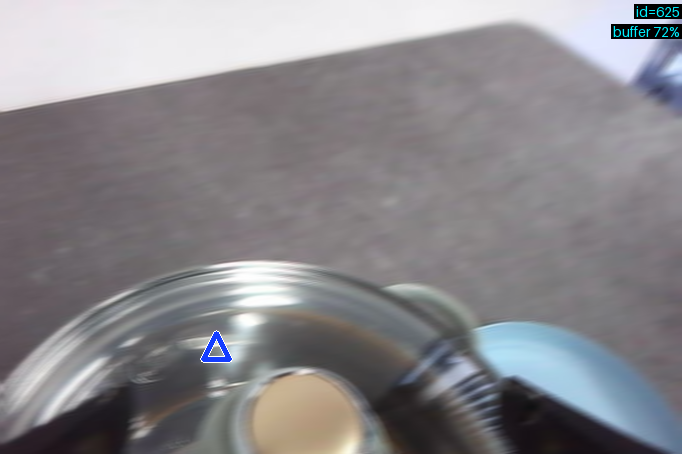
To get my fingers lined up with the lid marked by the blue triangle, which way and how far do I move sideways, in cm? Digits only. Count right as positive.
-5
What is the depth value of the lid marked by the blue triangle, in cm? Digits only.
28
